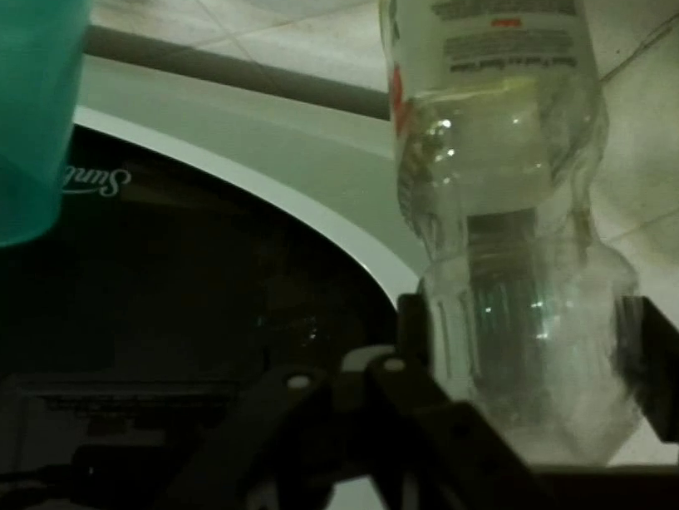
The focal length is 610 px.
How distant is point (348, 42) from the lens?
0.315m

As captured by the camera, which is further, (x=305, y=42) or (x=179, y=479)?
(x=305, y=42)

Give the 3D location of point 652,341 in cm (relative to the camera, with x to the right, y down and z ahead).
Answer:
(7.3, 2.0, 13.5)

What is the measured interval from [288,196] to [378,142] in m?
0.061

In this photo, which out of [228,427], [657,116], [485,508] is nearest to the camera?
[485,508]

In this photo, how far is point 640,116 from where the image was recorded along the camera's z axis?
0.289 meters

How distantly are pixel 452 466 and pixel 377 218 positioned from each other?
0.216 meters

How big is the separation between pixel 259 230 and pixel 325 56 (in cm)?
10.0

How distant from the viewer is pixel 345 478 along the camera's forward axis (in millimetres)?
120

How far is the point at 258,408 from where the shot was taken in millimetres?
110

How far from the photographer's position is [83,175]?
281mm

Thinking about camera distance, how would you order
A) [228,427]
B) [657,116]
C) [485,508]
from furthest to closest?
[657,116] > [228,427] > [485,508]

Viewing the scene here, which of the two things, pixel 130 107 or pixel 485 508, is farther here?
pixel 130 107

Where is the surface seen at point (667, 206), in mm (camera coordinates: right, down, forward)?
(153, -23, 269)

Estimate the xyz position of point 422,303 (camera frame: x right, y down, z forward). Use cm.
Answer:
(2.1, 1.2, 15.1)

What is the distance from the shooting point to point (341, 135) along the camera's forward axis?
315mm

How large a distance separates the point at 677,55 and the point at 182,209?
0.795 ft

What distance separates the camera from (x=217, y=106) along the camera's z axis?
11.89 inches

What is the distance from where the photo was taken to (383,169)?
1.018 ft

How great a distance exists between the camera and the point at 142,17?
31.0cm

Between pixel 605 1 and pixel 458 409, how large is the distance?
0.251 metres

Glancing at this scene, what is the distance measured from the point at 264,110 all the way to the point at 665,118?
0.194m

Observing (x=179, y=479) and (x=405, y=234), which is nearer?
(x=179, y=479)
